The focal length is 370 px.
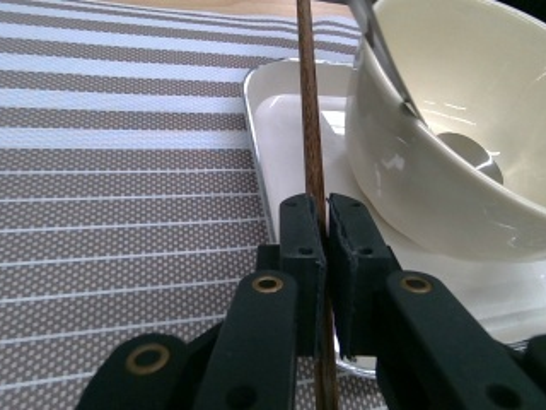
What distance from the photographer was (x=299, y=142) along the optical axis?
180mm

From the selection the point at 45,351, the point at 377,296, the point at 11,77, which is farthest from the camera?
the point at 11,77

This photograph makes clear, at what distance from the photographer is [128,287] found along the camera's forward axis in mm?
129

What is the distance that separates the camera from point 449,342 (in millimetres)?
53

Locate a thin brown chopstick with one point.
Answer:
[311, 128]

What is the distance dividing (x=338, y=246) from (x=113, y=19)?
195 mm

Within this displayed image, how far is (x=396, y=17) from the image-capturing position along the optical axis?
0.483 feet

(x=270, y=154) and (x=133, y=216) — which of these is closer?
(x=133, y=216)

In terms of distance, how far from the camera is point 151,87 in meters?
0.183

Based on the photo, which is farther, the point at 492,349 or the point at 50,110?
the point at 50,110

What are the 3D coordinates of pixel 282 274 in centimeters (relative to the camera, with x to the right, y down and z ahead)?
(0.2, 1.3, 7.2)

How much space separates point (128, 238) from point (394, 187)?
98mm

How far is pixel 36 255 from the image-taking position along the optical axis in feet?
0.420

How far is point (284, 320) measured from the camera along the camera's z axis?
60mm

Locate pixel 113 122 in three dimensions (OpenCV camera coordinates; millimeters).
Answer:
(-71, -37, 166)

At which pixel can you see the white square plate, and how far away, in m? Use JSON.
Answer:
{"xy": [287, 110], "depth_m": 0.191}

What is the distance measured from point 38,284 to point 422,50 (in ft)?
0.584

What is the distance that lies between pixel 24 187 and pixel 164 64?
3.64 inches

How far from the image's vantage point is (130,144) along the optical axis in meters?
0.162
